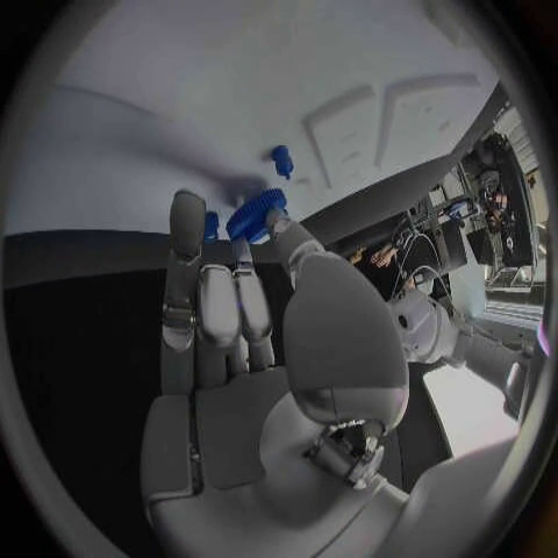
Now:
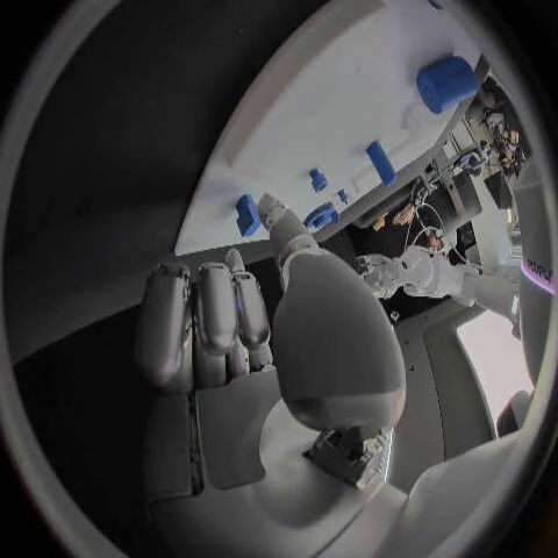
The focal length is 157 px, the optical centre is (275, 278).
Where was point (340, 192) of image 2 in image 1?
[273, 149]
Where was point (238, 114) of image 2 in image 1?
out of view
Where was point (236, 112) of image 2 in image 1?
out of view
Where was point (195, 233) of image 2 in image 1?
out of view
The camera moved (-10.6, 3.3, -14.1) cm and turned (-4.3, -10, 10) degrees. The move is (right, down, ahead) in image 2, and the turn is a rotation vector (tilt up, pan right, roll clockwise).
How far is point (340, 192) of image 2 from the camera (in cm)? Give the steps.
Same point in image 1: (273, 149)
Lens distortion: too large to triangulate
Depth by eye ≈ 23.4 cm
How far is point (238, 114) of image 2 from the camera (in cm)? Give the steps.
Same point in image 1: out of view, so can't triangulate
Depth by eye ≈ 6.6 cm
